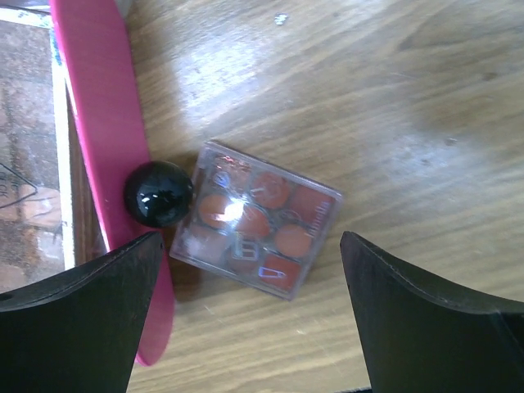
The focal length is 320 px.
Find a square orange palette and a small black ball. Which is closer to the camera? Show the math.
Square orange palette: at (255, 227), depth ≈ 16.8 cm
Small black ball: at (159, 187), depth ≈ 13.3 cm
Depths: 13.3 < 16.8
Closer to the camera: small black ball
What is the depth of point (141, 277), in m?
0.13
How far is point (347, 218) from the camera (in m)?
0.16
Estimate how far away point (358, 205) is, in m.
0.16
